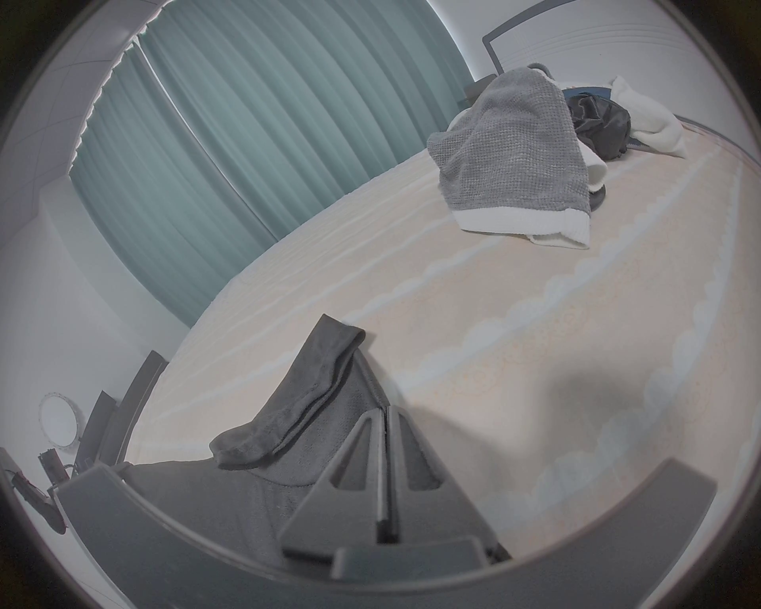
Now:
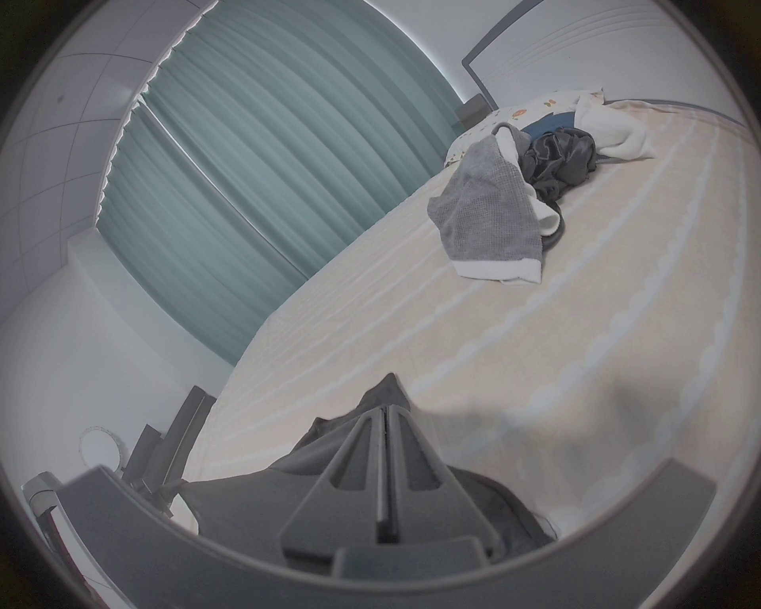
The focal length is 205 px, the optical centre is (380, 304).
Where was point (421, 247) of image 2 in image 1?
[411, 202]
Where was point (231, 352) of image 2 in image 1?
[190, 314]
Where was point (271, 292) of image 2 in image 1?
[238, 254]
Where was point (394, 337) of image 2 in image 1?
[360, 305]
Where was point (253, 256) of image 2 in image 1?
[223, 213]
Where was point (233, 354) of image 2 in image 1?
[192, 316]
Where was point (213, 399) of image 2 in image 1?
[166, 364]
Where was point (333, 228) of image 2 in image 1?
[313, 191]
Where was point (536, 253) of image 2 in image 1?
[584, 205]
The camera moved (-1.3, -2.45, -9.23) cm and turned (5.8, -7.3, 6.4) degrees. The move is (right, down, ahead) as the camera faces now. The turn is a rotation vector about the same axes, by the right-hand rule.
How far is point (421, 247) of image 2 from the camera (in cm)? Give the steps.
Match in image 1: (411, 202)
Lens distortion: too large to triangulate
Depth by eye ~ 41.7 cm
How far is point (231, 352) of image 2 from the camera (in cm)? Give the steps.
Match in image 1: (190, 314)
Lens distortion: too large to triangulate
Depth by eye ~ 204.7 cm
